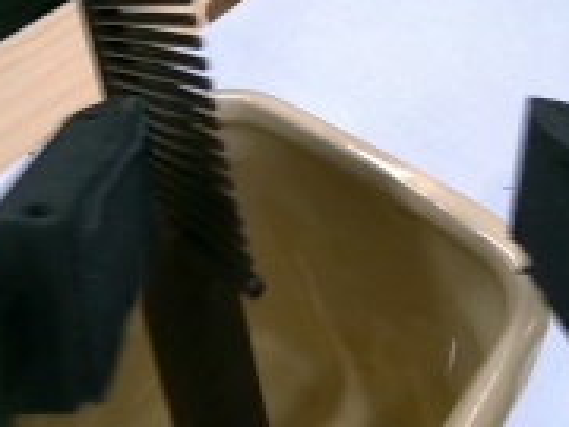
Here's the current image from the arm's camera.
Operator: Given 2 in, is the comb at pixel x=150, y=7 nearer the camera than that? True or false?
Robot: false
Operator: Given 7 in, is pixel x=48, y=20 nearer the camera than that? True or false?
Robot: false
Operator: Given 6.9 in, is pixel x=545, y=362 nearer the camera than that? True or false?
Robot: false
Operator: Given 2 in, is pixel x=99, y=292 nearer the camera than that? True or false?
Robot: false
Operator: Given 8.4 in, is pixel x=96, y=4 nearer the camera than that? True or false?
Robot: true
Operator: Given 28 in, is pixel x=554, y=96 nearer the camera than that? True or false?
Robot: true
